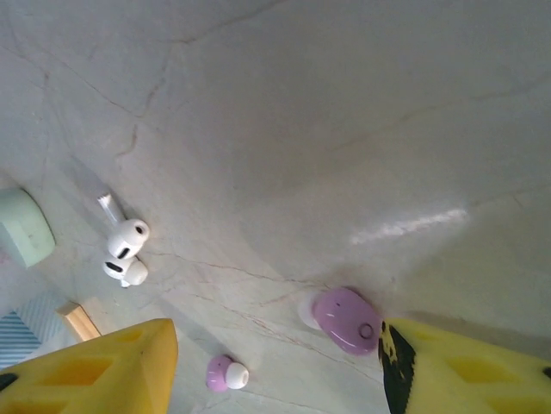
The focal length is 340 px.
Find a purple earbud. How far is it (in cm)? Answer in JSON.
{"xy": [346, 320], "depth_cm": 9.9}
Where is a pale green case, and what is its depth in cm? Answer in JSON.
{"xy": [21, 226], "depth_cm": 22.4}
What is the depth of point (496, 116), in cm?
6.2
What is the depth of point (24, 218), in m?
0.23
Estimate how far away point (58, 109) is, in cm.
15.2
